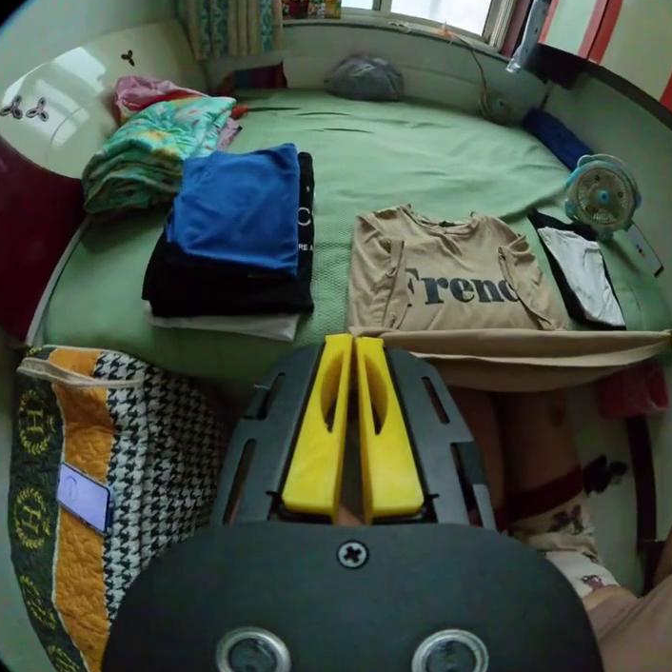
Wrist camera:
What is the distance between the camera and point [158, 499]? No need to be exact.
About 15 inches.
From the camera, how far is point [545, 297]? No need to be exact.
About 20 inches.
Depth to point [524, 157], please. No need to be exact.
About 36 inches.
